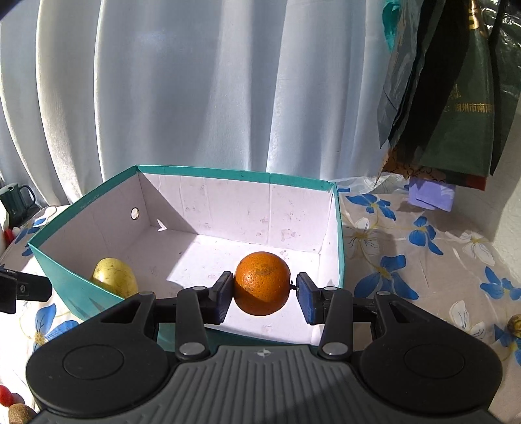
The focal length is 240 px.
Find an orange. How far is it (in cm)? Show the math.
Location: (261, 290)
Endpoints: (260, 315), (264, 252)
Apparent size = √((264 - 260)² + (315 - 252)²) = 63 px
True size ≈ 3.6 cm
Depth = focal length · true size / apparent size = 240 · 3.6 / 63 = 13.7 cm
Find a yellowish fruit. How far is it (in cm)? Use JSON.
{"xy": [113, 274], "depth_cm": 21.2}
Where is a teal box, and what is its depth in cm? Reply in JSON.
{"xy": [181, 225], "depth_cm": 36.3}
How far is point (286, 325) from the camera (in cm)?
23.5
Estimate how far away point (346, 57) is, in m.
0.358
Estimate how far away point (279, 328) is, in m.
0.232
